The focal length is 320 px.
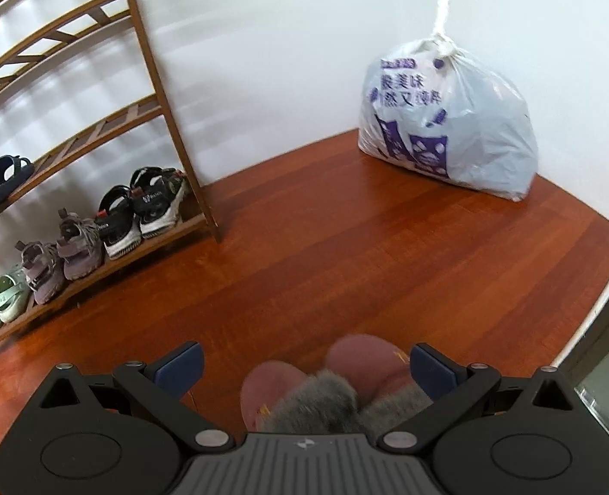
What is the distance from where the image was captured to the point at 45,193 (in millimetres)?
530

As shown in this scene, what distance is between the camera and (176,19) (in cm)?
49.1

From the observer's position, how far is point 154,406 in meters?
0.063

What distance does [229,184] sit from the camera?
70.9cm

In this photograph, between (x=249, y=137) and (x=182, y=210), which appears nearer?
(x=182, y=210)

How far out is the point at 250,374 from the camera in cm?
31.5

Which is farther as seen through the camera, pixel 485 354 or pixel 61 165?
pixel 61 165

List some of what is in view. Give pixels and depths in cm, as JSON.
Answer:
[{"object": "floor", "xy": [360, 259], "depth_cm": 46.2}]

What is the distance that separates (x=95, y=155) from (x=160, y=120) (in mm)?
162

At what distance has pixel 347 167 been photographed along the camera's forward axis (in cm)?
68.0

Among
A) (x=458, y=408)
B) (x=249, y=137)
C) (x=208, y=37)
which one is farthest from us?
(x=249, y=137)

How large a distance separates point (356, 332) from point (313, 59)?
633 millimetres

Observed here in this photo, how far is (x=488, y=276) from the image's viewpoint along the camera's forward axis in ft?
1.291

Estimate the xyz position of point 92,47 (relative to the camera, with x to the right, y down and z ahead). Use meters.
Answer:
(-0.415, -0.402, 0.436)

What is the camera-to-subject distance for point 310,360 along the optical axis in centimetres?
35.0

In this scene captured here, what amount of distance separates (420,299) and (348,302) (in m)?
0.092

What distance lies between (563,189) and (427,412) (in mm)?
713

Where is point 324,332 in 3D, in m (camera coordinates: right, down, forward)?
(0.024, 0.101, 0.377)
